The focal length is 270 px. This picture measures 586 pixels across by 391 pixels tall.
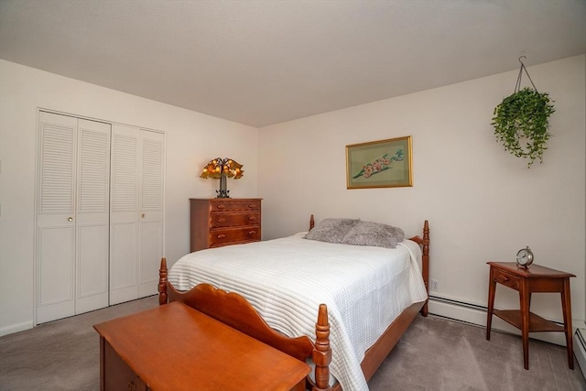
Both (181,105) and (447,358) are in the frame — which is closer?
(447,358)

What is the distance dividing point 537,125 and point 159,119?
3.92 metres

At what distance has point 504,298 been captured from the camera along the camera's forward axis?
2.60 m

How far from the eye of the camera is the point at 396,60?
2428 mm

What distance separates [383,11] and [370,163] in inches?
74.4

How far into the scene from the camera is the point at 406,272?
2.43 m

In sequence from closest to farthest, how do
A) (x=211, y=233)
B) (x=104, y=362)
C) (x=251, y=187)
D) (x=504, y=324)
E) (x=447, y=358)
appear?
(x=104, y=362), (x=447, y=358), (x=504, y=324), (x=211, y=233), (x=251, y=187)

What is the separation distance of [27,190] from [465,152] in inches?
168

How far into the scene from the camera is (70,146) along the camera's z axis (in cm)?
283

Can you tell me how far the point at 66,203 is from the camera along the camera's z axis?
2795mm

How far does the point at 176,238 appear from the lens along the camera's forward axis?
367cm

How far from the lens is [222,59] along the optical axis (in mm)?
2396

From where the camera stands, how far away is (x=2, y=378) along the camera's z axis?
1.83 meters

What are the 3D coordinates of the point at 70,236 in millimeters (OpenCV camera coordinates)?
(-2293, 424, 2818)

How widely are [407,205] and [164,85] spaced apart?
303 centimetres

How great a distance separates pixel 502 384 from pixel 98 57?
393 centimetres

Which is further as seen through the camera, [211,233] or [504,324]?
[211,233]

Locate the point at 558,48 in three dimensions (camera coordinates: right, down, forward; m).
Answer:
(2.15, -1.19, 2.22)

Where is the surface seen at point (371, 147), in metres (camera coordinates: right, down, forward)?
(0.98, -0.60, 3.45)

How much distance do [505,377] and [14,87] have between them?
4572 millimetres

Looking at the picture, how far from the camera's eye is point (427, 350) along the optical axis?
217cm

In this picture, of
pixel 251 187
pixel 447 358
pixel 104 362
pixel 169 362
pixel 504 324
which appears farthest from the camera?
pixel 251 187
